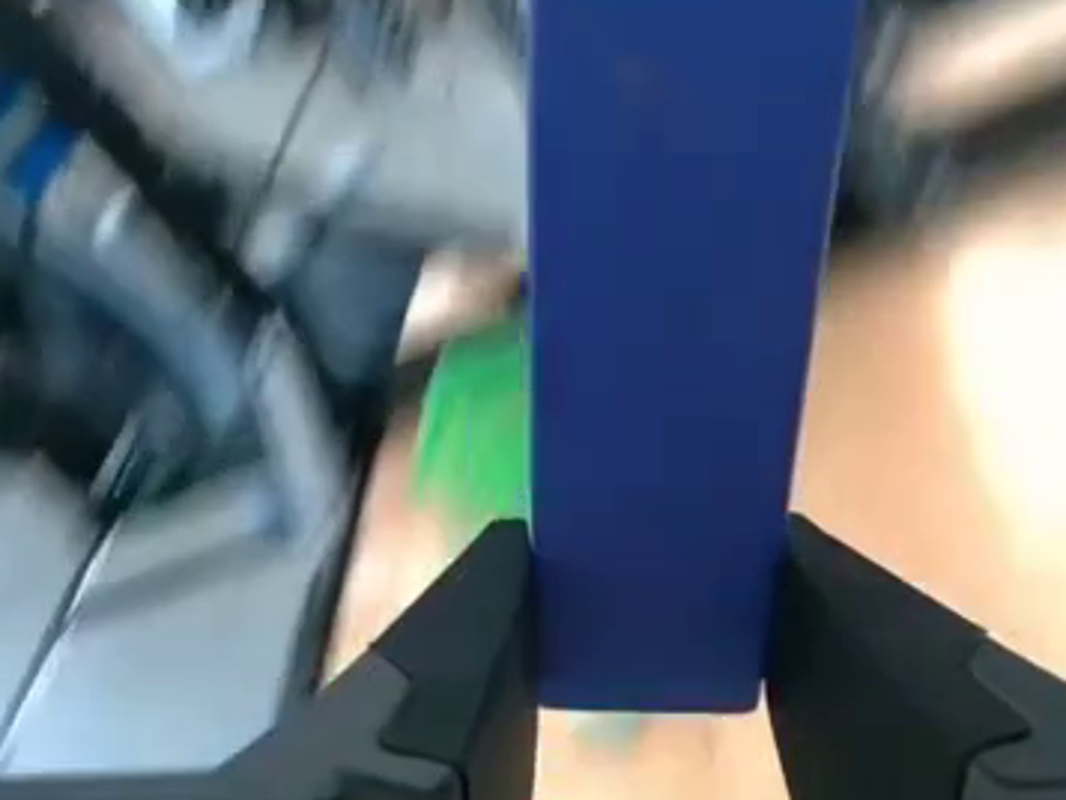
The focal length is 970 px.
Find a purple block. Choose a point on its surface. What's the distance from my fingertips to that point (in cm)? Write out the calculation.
Where the fingertips would meet: pixel (657, 560), depth ≈ 10.9 cm
Purple block: pixel (682, 285), depth ≈ 8.4 cm
Ahead = object depth - fingertip depth = 8.4 - 10.9 = -2.5 cm
Right of the fingertips ≈ 0.0 cm
Down from the fingertips ≈ -2.8 cm
Distance = √(ahead² + right² + down²) = √((-2.5)² + 0.0² + (-2.8)²) = 3.8 cm
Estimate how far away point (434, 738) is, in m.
0.060
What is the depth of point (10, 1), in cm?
50.8
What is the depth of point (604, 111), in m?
0.077
